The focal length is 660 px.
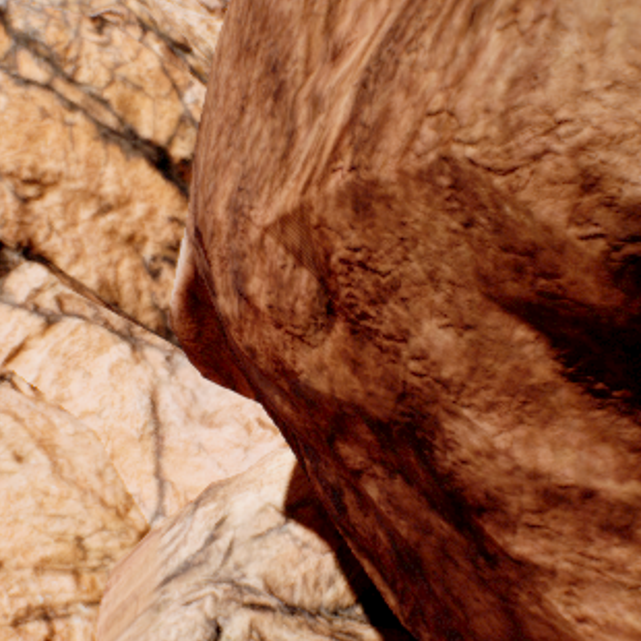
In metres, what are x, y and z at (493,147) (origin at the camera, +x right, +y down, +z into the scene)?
(0.60, -0.60, 2.32)

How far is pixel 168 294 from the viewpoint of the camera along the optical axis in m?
25.5

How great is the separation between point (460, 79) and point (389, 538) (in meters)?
3.34

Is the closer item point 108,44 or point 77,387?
point 77,387

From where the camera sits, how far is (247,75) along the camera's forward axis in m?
4.49

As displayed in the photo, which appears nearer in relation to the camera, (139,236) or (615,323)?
(615,323)

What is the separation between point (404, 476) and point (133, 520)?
16.1 m

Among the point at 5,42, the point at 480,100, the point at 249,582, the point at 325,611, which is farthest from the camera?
the point at 5,42

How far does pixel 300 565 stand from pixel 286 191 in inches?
473

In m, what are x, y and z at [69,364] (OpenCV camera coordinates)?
(-7.81, 1.39, 20.41)

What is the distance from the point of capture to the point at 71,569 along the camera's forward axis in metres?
16.4

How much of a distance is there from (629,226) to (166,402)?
62.3ft

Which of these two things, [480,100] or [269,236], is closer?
[480,100]

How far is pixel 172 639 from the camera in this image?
12102 mm

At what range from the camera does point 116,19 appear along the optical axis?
26827 mm

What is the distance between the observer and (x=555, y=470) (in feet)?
9.10

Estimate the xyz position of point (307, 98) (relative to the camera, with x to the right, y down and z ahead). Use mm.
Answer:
(-76, -1229, 3677)

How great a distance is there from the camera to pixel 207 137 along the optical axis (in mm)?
5193

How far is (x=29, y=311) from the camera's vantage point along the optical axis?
69.1 ft

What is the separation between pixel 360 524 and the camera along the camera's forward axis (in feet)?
17.3

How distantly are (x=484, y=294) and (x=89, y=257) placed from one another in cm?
2268

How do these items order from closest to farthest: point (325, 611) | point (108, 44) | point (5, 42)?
point (325, 611), point (5, 42), point (108, 44)

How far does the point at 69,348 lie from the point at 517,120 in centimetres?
2028
